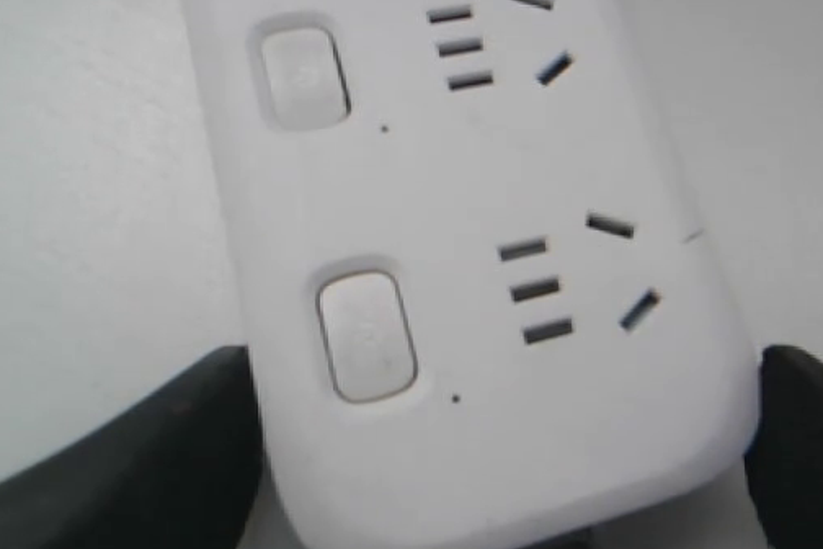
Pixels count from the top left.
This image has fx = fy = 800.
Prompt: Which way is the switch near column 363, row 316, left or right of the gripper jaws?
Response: Left.

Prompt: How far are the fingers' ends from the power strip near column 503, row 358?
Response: 1.0 inches.

